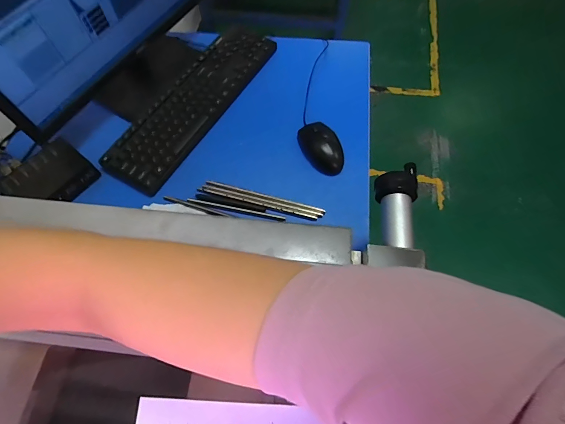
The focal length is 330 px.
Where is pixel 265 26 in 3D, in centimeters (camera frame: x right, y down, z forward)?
(-10.1, -104.3, 185.5)

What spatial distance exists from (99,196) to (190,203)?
16.3cm

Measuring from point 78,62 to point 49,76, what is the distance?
0.052 meters

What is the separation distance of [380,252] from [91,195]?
0.493 m

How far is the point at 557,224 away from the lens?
1060mm

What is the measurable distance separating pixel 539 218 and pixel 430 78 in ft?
2.269

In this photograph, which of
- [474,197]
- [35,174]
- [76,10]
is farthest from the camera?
[474,197]

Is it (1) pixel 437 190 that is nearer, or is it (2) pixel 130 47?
(2) pixel 130 47

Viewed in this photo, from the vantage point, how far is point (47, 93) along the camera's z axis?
1.683 ft

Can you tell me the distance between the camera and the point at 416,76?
143.2 centimetres

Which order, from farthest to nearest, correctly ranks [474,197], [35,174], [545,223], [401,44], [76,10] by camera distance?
[401,44] → [474,197] → [545,223] → [35,174] → [76,10]

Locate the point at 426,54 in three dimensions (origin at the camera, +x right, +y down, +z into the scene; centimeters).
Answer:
(61.0, -66.8, 141.2)

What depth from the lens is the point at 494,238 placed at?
1253 mm

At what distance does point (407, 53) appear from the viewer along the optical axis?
146.5 centimetres

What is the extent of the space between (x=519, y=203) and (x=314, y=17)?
1.290 m

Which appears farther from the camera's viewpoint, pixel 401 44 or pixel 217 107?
pixel 401 44

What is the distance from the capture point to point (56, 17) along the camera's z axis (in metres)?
0.466

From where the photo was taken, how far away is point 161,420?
0.251 meters

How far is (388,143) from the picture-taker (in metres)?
1.432

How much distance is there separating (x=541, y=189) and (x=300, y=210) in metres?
0.930

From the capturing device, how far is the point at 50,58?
0.489m

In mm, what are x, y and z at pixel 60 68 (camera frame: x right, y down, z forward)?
(-348, -224, 510)

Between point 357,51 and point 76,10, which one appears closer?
point 76,10
